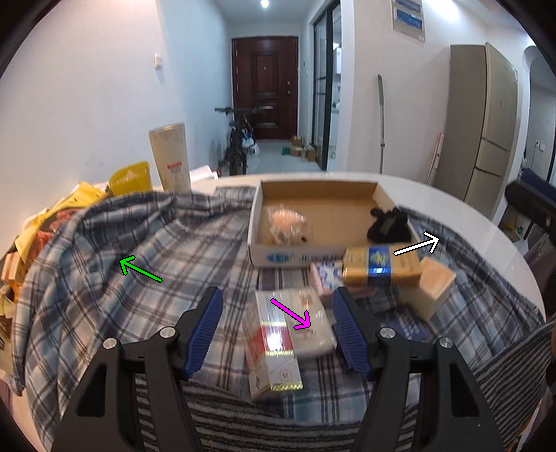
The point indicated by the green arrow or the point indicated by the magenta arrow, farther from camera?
The point indicated by the green arrow
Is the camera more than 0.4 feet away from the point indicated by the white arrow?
Yes
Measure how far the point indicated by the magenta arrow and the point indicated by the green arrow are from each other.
1.0 feet
